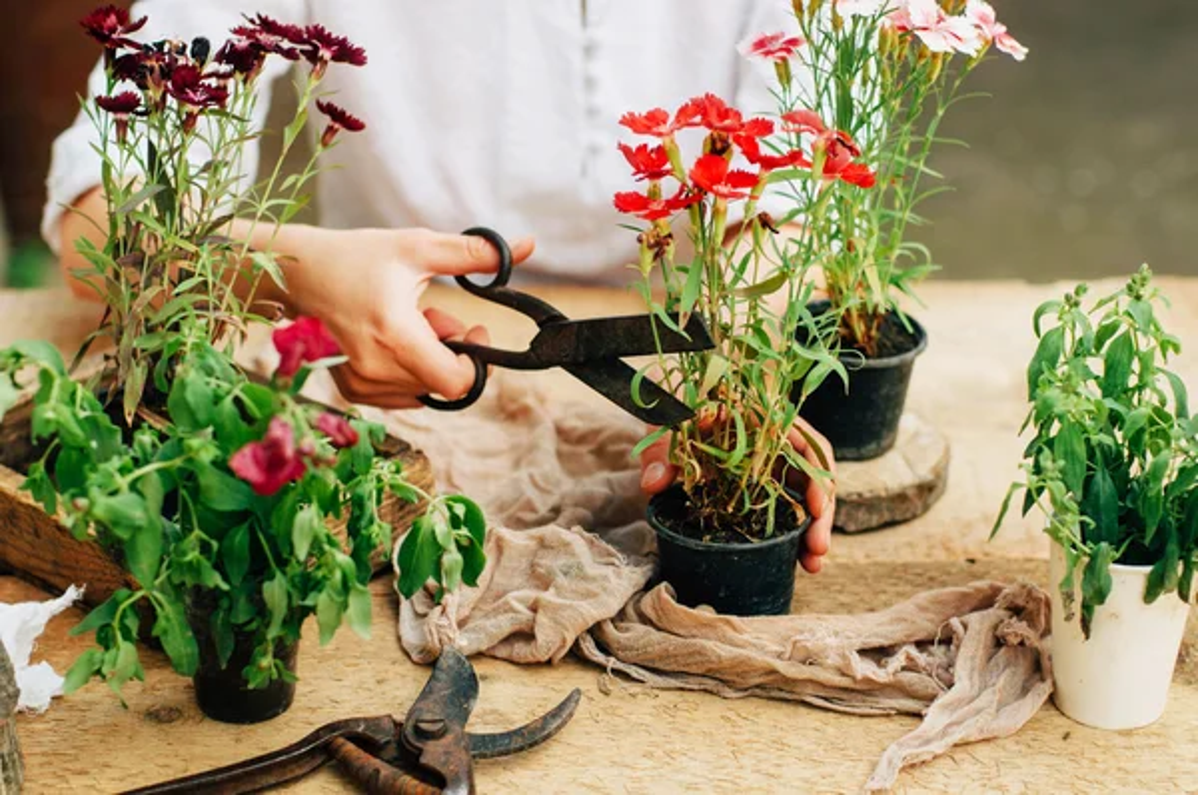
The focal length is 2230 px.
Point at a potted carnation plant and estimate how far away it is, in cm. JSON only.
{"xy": [747, 354], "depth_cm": 128.6}
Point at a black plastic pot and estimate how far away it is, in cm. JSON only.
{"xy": [863, 398], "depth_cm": 145.8}
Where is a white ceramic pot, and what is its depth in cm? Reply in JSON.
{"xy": [1115, 650], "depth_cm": 119.8}
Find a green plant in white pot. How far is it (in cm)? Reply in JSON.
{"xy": [1111, 498], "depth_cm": 119.2}
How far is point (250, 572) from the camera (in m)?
1.132
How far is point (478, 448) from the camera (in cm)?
154.0
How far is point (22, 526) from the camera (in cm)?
130.6
